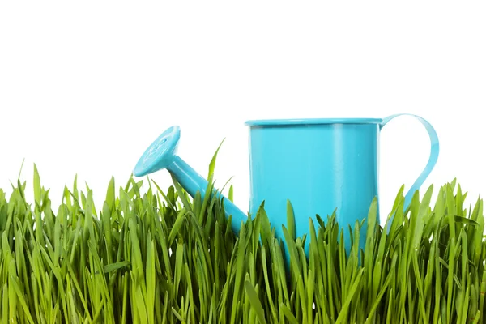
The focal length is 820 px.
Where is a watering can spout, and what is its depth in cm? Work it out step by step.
Pixel: (181, 171)
Opposite edges: (150, 145), (244, 222)
Span in pixels = √((244 − 150)² + (222 − 145)²) = 122 px
Real span ≈ 8.4 cm
Depth = focal length × real span / span in pixels = 820 × 8.4 / 122 = 56.5 cm
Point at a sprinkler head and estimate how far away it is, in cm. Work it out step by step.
Pixel: (159, 152)
Opposite edges: (138, 176), (180, 130)
Span in pixels = √((180 − 138)² + (176 − 130)²) = 62 px
Real span ≈ 4.3 cm
Depth = focal length × real span / span in pixels = 820 × 4.3 / 62 = 56.9 cm
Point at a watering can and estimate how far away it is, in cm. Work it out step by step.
Pixel: (299, 170)
Opposite edges: (134, 170), (432, 168)
Span in pixels = √((432 − 134)² + (170 − 168)²) = 298 px
Real span ≈ 20.1 cm
Depth = focal length × real span / span in pixels = 820 × 20.1 / 298 = 55.3 cm
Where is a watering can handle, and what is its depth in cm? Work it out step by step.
Pixel: (430, 159)
Opposite edges: (407, 206), (418, 116)
Span in pixels = √((418 − 407)² + (206 − 116)²) = 91 px
Real span ≈ 6.6 cm
Depth = focal length × real span / span in pixels = 820 × 6.6 / 91 = 59.5 cm
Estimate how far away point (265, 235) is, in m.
0.547
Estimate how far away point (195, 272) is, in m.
0.559
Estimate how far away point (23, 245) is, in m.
0.586
